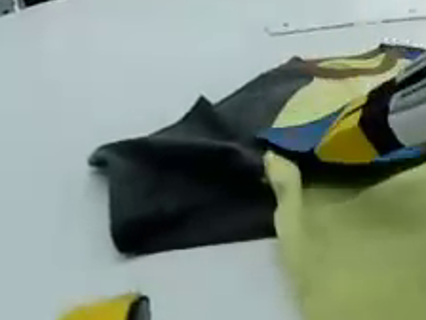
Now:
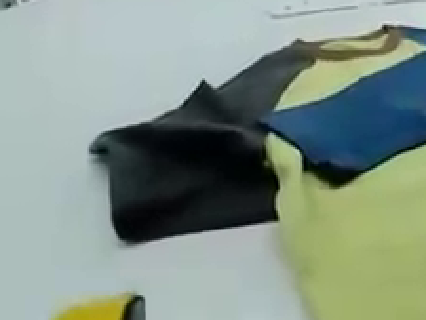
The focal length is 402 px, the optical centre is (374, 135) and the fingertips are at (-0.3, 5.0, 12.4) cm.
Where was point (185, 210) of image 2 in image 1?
[184, 224]
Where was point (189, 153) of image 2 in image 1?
[188, 169]
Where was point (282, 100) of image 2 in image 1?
[280, 117]
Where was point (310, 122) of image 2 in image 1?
[308, 140]
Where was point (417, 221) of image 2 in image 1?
[413, 239]
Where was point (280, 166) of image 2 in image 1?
[278, 183]
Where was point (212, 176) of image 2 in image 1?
[210, 192]
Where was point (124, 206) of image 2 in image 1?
[123, 219]
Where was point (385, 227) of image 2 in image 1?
[382, 245]
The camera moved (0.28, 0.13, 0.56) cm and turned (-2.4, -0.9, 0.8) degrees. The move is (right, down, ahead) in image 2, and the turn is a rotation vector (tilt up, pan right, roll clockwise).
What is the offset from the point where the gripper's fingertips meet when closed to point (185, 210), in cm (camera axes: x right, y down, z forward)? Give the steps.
Same point in image 1: (184, 224)
Lens distortion: too large to triangulate
Depth by eye ~ 24.4 cm
Right of the camera ~ -12.7 cm
Down from the camera ~ 5.0 cm
Offset = (right, down, depth) - fingertips = (-12.7, 5.0, 24.4) - (-0.3, 5.0, 12.4) = (-12.4, 0.0, 12.0) cm
If I closed now, would that point be between the fingertips? no
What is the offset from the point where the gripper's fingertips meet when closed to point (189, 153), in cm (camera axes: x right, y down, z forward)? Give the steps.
Same point in image 1: (188, 169)
Lens distortion: too large to triangulate
Depth by eye ~ 27.6 cm
Right of the camera ~ -13.8 cm
Down from the camera ~ 1.3 cm
Offset = (right, down, depth) - fingertips = (-13.8, 1.3, 27.6) - (-0.3, 5.0, 12.4) = (-13.5, -3.7, 15.2) cm
If I closed now, would that point be between the fingertips? no
